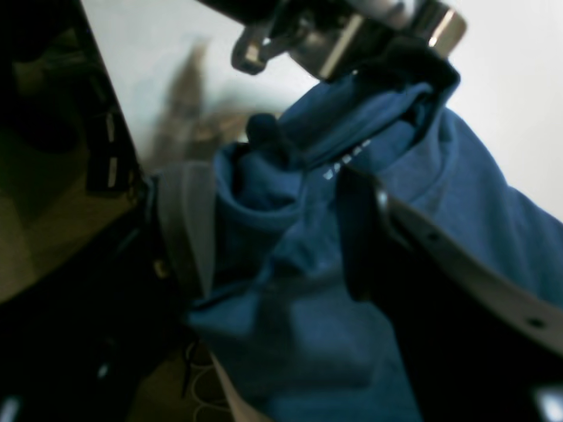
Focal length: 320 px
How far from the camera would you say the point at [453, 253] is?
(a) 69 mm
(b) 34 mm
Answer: a
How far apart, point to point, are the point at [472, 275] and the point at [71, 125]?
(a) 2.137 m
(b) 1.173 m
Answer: b
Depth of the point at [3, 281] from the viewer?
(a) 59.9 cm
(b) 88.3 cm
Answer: b
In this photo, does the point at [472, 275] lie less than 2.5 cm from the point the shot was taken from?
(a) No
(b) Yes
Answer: a
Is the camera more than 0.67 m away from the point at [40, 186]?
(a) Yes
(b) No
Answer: a
